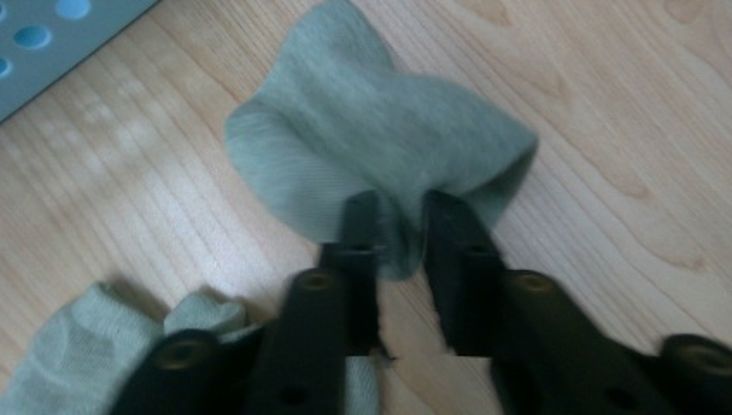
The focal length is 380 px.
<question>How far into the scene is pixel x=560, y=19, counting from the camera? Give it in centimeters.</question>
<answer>About 14.2 centimeters from the camera.</answer>
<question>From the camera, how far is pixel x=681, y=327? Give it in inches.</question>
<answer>Roughly 5.5 inches.</answer>
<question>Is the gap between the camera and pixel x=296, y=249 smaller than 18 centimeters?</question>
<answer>yes</answer>
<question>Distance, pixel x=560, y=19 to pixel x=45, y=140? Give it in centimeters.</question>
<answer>It comes to 19.4 centimeters.</answer>
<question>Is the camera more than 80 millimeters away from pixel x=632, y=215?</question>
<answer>yes</answer>
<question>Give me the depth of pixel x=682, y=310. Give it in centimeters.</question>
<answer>Estimated at 14.1 centimeters.</answer>
